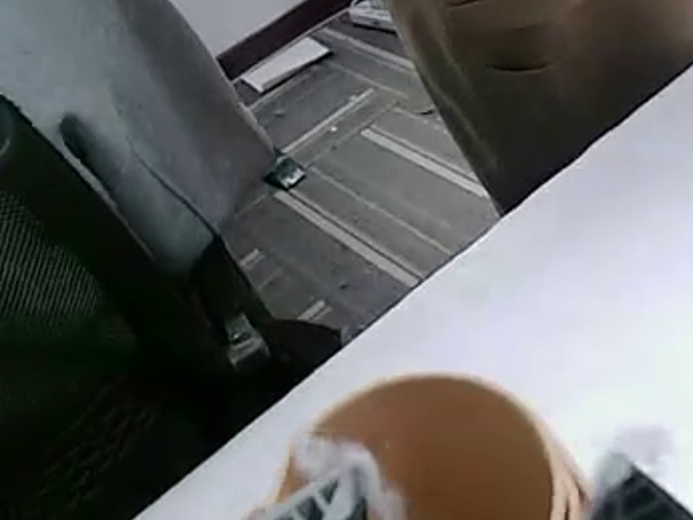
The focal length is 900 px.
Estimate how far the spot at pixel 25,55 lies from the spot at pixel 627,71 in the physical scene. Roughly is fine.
Approximately 41cm.
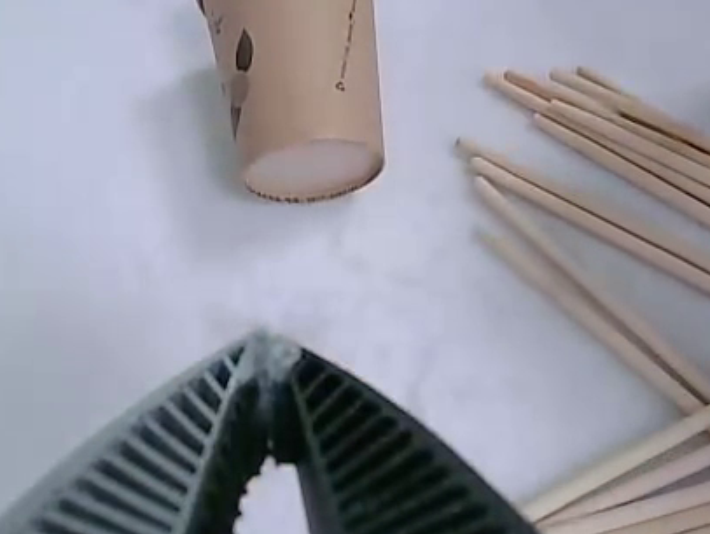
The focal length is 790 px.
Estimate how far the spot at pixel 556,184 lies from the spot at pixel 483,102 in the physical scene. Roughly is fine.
Approximately 5cm.
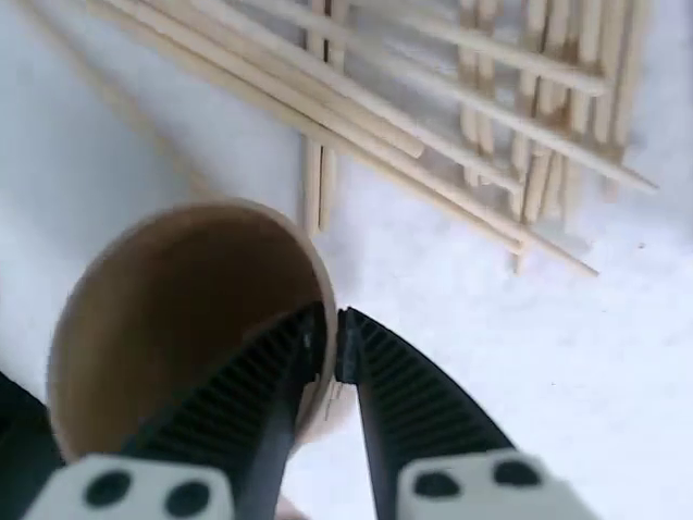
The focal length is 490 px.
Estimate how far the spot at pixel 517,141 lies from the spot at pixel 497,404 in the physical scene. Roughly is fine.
Approximately 13cm.
